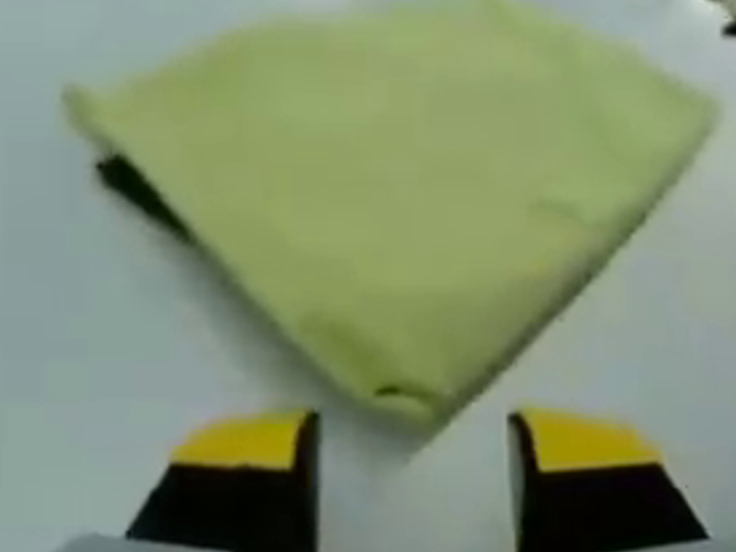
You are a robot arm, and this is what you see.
<question>Depth check: which is nearer the camera, pixel <662, 177> or pixel <73, 377>?</question>
<answer>Pixel <73, 377></answer>
<question>the yellow garment at <404, 180> further from lens than pixel <78, 385></question>
<answer>Yep</answer>
<question>Is pixel <129, 228> or pixel <278, 524> the nearer one?</question>
<answer>Pixel <278, 524></answer>
<question>If you measured from the camera, would pixel <628, 478> or pixel <694, 129> be closer?</question>
<answer>Pixel <628, 478></answer>
<question>Measure the straight-line distance from pixel <628, 478> to the yellow garment at <404, 180>. Use millimeters.</question>
<answer>Around 170 mm</answer>
<question>Please compute the straight-line distance between pixel <694, 129> and pixel <73, 377>. Use millimeters.</question>
<answer>Around 383 mm</answer>
